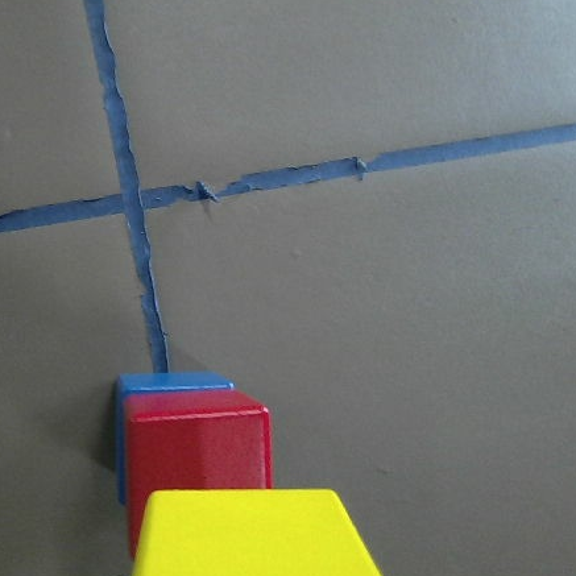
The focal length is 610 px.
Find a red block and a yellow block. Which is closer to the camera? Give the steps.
Red block: pixel (202, 439), depth ≈ 21.1 cm
Yellow block: pixel (235, 541), depth ≈ 13.3 cm
Depths: 13.3 < 21.1
Answer: yellow block
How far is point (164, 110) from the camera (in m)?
0.294
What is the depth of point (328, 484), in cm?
29.2
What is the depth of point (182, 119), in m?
0.294
